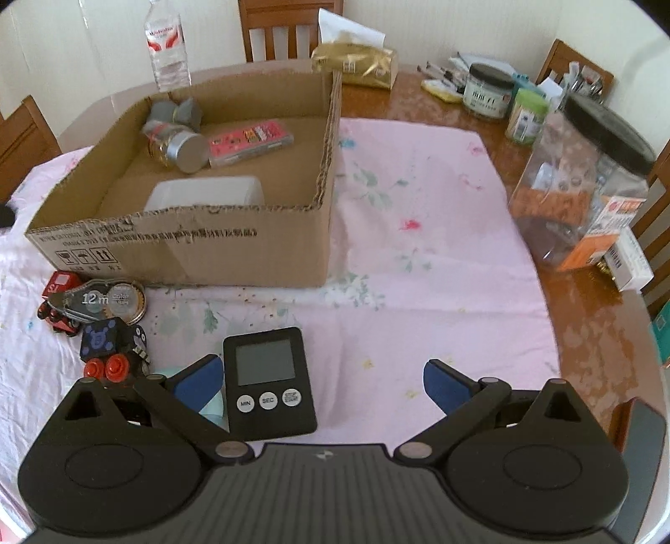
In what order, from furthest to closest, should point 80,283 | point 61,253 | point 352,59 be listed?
point 352,59 → point 80,283 → point 61,253

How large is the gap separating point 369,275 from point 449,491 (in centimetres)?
18.7

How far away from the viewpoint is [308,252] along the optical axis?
17.8cm

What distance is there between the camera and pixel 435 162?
30.1cm

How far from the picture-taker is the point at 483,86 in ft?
1.08

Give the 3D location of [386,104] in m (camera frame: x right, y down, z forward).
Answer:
(0.089, -0.260, 0.385)

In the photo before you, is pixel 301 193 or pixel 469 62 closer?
pixel 301 193

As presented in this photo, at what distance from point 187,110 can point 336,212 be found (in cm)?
21.4

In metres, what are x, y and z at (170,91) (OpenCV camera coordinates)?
(-0.192, -0.244, 0.296)

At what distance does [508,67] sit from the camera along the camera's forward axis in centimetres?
84.7

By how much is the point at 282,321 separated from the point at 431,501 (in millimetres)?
173

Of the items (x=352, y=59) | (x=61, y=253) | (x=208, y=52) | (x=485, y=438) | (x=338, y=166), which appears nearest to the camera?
(x=485, y=438)

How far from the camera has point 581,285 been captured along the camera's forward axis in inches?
8.63

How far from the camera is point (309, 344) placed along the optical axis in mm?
199

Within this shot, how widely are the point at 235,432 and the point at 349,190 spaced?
220 mm

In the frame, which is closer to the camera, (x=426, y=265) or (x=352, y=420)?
(x=352, y=420)

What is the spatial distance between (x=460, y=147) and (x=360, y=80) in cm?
20.9

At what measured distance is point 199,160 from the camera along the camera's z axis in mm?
266

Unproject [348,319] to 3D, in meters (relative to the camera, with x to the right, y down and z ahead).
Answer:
(0.016, 0.022, 0.207)

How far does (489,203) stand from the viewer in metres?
0.27

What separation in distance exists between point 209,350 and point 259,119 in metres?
0.28

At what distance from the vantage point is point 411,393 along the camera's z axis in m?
0.18
